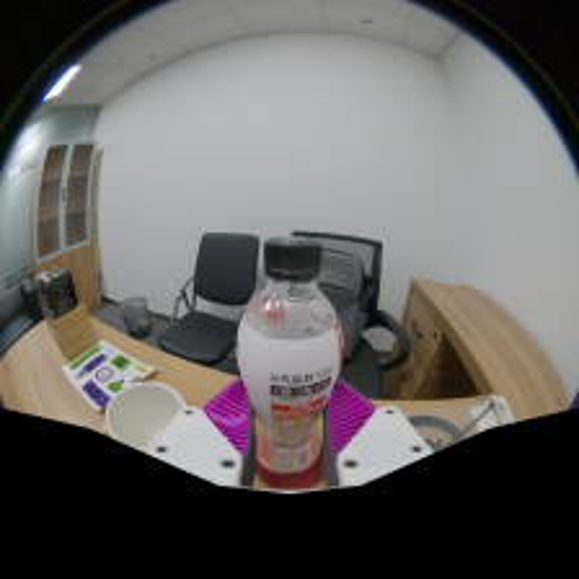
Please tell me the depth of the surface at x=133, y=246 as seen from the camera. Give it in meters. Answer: About 1.611m.
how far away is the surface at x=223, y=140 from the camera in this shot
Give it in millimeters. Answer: Depth: 1212mm.
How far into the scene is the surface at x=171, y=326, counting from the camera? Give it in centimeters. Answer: Approximately 107.6cm.
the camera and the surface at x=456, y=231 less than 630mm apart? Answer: No
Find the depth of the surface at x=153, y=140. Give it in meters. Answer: Roughly 1.272m from the viewpoint.
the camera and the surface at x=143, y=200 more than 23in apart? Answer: Yes
